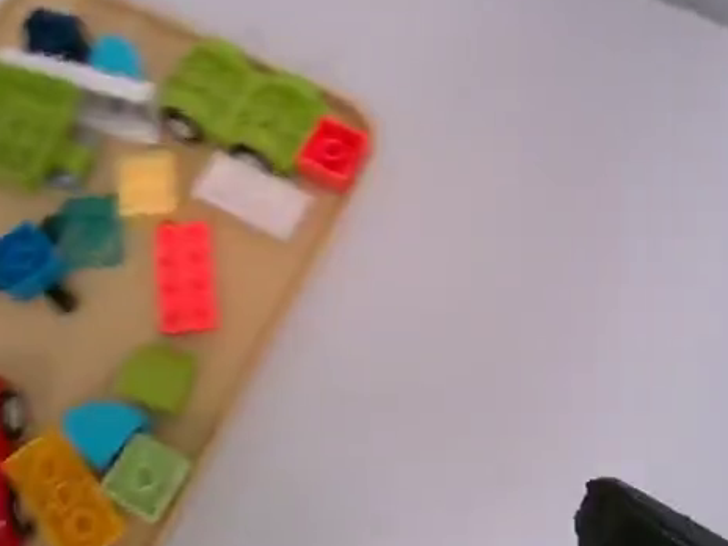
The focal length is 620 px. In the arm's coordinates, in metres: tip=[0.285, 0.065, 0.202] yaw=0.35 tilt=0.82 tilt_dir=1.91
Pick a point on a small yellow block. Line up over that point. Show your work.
Small yellow block: pixel (76, 515)
Where the gripper would land: (281, 521)
Gap right in the image ~ -0.100 m
Gap up in the image ~ 0.003 m
Image right, in the arm's axes = (cos(yaw), sin(yaw)) = (cos(0.35), sin(0.35)) = (0.939, 0.343)
Image up, in the arm's axes = (-sin(yaw), cos(yaw)) = (-0.343, 0.939)
Move = gap right * image right + gap up * image up = -0.100 * (0.939, 0.343) + 0.003 * (-0.343, 0.939) = (-0.095, -0.031) m
New position = tip + move = (0.285, 0.065) + (-0.095, -0.031) = (0.190, 0.034) m
Length of the move = sqrt((-0.095)**2 + (-0.031)**2) = 0.100 m
Lined up before moving (within 0.02 m)? 0.100 >= 0.02, so no
